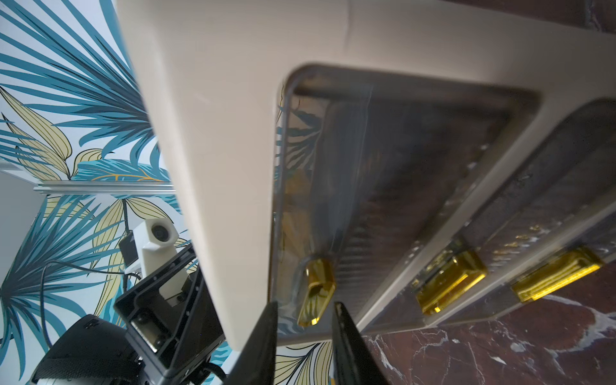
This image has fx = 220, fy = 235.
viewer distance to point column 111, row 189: 73.4 cm
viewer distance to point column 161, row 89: 4.3 cm
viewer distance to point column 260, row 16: 3.9 cm
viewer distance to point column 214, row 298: 9.2 cm
